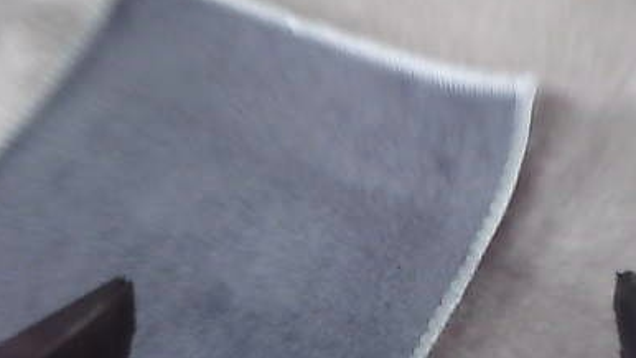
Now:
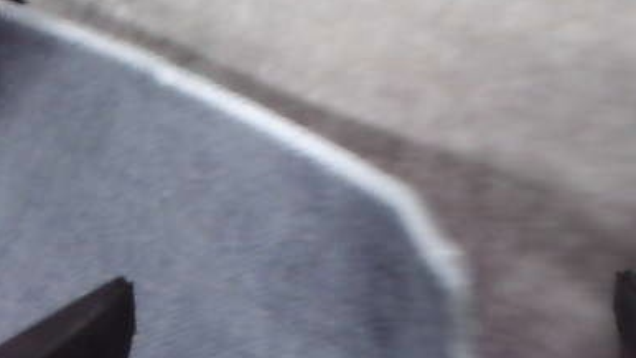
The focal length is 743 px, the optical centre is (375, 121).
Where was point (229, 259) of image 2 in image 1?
[335, 131]
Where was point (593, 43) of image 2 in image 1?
[597, 30]
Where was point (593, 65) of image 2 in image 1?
[596, 39]
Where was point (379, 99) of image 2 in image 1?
[460, 49]
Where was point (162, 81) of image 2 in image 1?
[287, 30]
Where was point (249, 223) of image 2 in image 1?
[354, 111]
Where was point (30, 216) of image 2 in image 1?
[140, 109]
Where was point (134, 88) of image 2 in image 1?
[258, 33]
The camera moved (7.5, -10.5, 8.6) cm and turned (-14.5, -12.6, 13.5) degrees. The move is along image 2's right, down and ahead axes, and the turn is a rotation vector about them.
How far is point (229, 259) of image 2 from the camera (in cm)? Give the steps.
Same point in image 1: (335, 131)
Lens distortion: small
Corrected for the turn = (335, 131) rotated by (14.5, 12.6, -13.5) degrees = (481, -71)
Disparity in y = -71 − 259 = -330 px
Pixels from centre = -71 − 121 = -192 px
Depth = (focal length × move down − pixels from centre × move ahead) ÷ disparity = (743 × (-10.5) − (-192) × 8.6) ÷ (-330) = (-7801.5 − (-1651.2)) ÷ (-330) = -6150.3 ÷ (-330) = 18.6 cm
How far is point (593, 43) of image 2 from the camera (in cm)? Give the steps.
Same point in image 1: (597, 30)
Lens distortion: small
Corrected for the turn = (597, 30) rotated by (14.5, 12.6, -13.5) degrees = (759, -272)
Disparity in y = -272 − 43 = -315 px
Pixels from centre = -272 − 121 = -393 px
Depth = (focal length × move down − pixels from centre × move ahead) ÷ disparity = (743 × (-10.5) − (-393) × 8.6) ÷ (-315) = (-7801.5 − (-3379.8)) ÷ (-315) = -4421.7 ÷ (-315) = 14.0 cm
